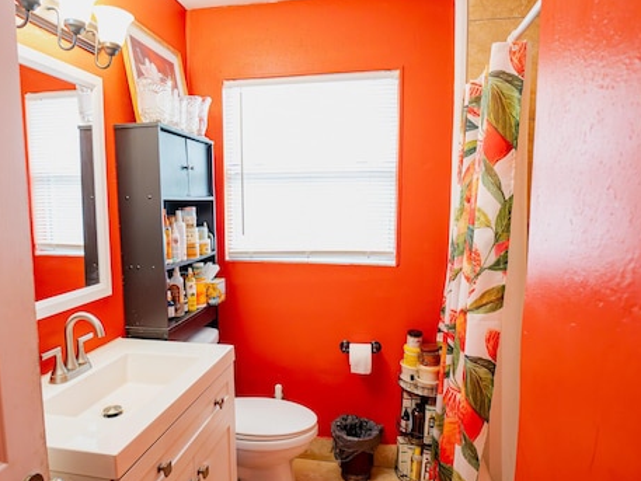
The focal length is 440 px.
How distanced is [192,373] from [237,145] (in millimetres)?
1395

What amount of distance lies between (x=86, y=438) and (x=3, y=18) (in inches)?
35.5

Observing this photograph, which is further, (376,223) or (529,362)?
(376,223)

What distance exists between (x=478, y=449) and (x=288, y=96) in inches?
73.2

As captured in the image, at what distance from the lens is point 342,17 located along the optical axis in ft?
7.61

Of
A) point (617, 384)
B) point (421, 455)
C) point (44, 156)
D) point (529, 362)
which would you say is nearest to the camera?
point (617, 384)

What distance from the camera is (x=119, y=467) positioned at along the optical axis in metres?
0.95

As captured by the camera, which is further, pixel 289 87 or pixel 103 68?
pixel 289 87

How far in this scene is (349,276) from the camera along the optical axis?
2.40 m

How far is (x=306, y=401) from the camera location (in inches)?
97.5

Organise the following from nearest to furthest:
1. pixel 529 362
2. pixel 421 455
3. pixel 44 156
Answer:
pixel 529 362 → pixel 44 156 → pixel 421 455

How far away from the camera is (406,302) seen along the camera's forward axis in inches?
93.6

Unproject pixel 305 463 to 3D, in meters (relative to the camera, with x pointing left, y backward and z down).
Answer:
(0.09, -2.42, 1.26)

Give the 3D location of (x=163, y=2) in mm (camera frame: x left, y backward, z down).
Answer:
(775, -2157, -1166)

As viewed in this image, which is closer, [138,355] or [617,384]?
[617,384]

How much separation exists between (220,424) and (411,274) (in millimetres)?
1274

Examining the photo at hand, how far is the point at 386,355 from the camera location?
242cm

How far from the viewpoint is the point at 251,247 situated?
2451 millimetres

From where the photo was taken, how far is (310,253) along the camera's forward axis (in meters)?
2.42

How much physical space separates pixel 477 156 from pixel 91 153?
4.80ft

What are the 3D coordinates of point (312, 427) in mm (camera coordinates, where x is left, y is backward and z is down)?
(42, -1967, 852)

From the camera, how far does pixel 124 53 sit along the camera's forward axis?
1.83 metres

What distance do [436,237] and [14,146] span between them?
198cm
